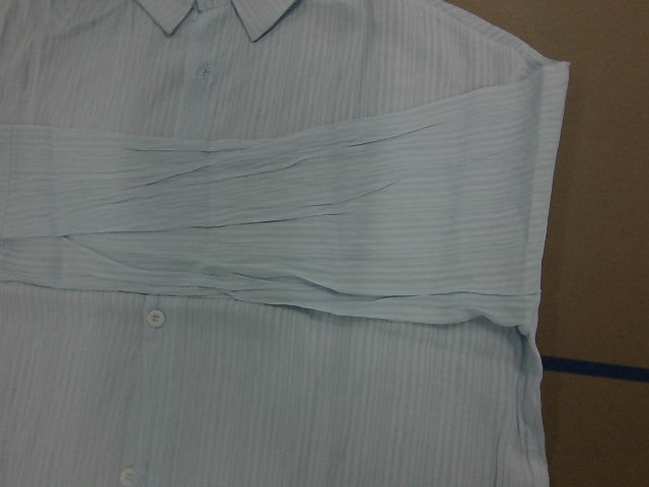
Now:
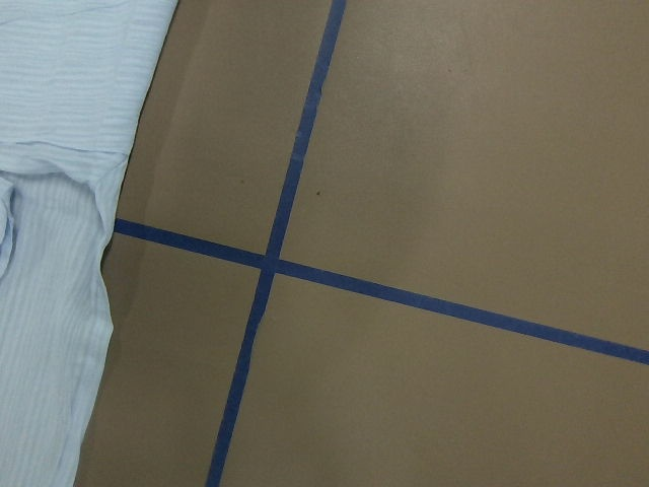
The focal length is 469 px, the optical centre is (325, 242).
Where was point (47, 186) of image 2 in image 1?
[461, 332]
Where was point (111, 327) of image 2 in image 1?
[545, 466]
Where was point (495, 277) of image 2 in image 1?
out of view
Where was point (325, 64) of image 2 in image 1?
out of view
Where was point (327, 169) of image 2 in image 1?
out of view
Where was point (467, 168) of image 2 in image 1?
out of view
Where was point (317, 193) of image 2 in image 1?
out of view
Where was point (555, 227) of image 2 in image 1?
out of view
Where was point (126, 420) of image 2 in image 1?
out of view
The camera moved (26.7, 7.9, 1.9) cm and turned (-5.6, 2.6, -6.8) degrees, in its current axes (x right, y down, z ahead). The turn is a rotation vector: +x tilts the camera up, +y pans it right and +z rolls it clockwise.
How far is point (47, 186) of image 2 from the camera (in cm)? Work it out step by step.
Match in image 1: (461, 332)
Lens distortion: small
With the camera's turn undone = (461, 332) rotated by (5.6, -2.6, 6.8) degrees = (428, 298)
Shift in x = 428 - 47 = 381 px
Pixels from centre = 428 - 325 = 103 px
Depth = (focal length · move right - pixels from centre · move ahead) / shift = (469 · 26.7 - 103 · 1.9) / 381 = (12522.3 - 195.7) / 381 = 12326.6 / 381 = 32.4 cm
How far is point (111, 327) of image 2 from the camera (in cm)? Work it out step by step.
Match in image 1: (545, 466)
Lens distortion: small
With the camera's turn undone = (545, 466) rotated by (5.6, -2.6, 6.8) degrees = (487, 430)
Shift in x = 487 - 111 = 376 px
Pixels from centre = 487 - 325 = 162 px
Depth = (focal length · move right - pixels from centre · move ahead) / shift = (469 · 26.7 - 162 · 1.9) / 376 = (12522.3 - 307.8) / 376 = 12214.5 / 376 = 32.5 cm
